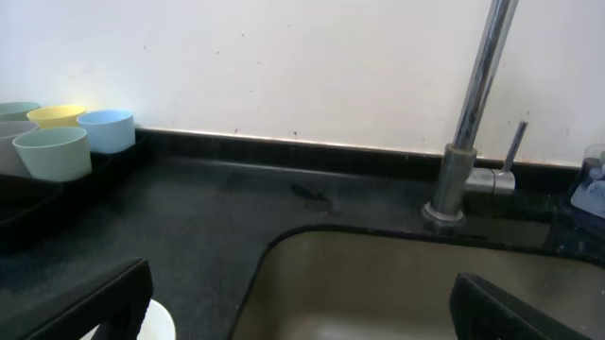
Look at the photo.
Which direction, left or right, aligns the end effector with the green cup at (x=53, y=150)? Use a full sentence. With respect to the fingers, the green cup at (x=53, y=150) is located on the left.
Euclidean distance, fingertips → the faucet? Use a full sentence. The gap from the gripper tips to the faucet is around 0.342m.
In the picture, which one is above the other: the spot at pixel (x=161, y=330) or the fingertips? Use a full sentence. The fingertips appear above the spot at pixel (x=161, y=330) in the picture.
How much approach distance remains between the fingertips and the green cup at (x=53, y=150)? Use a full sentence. The axial distance from the jaws to the green cup at (x=53, y=150) is 0.268m.
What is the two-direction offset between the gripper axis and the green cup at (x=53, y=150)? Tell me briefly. Move the gripper 0.307m left and 0.077m down.
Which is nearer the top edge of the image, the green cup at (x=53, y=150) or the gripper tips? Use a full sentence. The green cup at (x=53, y=150) is closer to the top edge than the gripper tips.
